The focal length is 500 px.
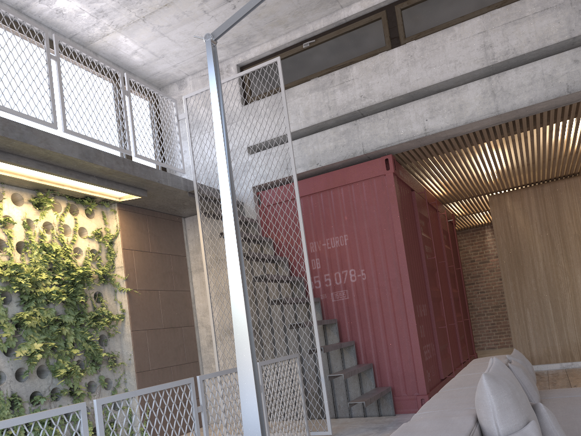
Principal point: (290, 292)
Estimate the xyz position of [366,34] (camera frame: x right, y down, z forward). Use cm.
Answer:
(94, -319, 615)

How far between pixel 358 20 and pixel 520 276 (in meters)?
5.17

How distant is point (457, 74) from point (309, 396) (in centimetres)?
417

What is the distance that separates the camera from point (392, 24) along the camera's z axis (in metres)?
5.99

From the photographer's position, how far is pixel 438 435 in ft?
6.00

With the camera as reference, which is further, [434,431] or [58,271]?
[58,271]

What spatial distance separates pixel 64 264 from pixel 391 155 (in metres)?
3.95

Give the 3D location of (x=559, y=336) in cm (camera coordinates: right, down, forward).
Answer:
(461, 74, 852)

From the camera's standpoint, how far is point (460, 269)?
9.24 meters

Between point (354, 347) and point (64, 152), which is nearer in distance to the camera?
point (64, 152)

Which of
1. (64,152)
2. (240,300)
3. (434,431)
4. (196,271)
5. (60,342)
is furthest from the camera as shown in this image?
(196,271)

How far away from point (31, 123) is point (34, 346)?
2456 mm

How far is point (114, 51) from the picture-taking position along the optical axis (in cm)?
644

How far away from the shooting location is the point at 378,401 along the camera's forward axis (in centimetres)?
593

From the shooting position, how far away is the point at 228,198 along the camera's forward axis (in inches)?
92.5

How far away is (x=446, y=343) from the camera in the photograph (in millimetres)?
7308

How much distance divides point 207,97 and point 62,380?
4375 millimetres

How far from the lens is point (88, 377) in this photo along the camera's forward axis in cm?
554

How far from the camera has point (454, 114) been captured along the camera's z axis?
556cm

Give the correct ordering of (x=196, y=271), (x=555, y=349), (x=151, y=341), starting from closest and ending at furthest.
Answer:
(x=151, y=341), (x=196, y=271), (x=555, y=349)

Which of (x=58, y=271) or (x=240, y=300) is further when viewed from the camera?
(x=58, y=271)

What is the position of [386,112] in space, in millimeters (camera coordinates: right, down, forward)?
(1138, -2152, 5921)

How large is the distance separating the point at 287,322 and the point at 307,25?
3834mm
